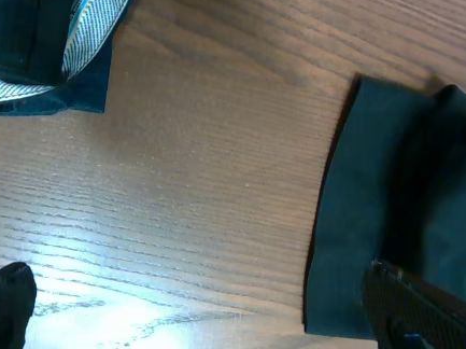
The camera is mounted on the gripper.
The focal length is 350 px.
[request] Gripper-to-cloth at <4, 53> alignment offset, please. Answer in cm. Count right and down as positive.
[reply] (-9.4, -4.3)
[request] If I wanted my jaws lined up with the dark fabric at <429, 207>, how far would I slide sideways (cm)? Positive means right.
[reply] 19.2
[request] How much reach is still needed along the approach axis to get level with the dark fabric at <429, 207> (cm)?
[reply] 17.0
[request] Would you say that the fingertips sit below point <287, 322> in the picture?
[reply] no
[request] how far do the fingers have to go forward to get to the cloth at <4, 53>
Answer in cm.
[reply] 10.2
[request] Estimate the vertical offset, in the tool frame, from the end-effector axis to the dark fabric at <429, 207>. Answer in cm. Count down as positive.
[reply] 9.3
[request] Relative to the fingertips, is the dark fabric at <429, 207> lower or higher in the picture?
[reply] higher
